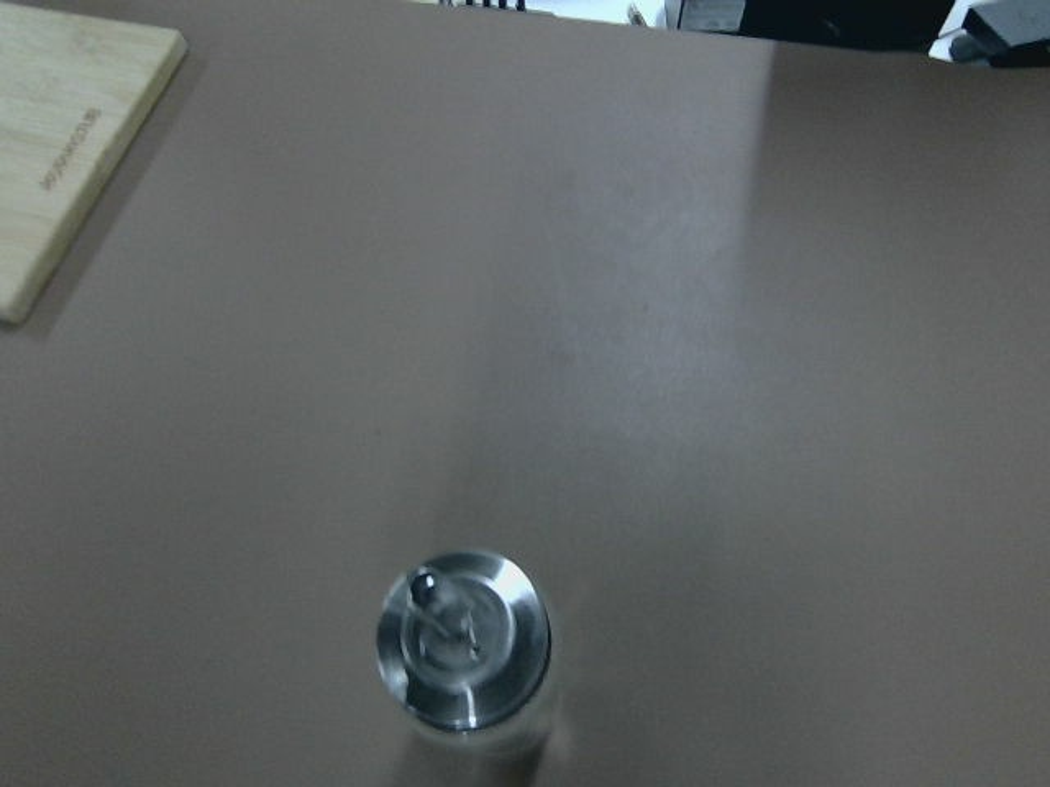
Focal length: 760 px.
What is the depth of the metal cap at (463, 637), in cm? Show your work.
Actual size ~ 5.1 cm
Endpoints: (463, 551), (463, 730)
Size in the image = 730 - 551 = 179 px
Depth = focal length * actual size / size in the image = 760 * 5.1 / 179 = 21.7 cm
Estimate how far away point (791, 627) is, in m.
0.378
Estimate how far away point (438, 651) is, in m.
0.223
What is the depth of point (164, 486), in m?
0.418
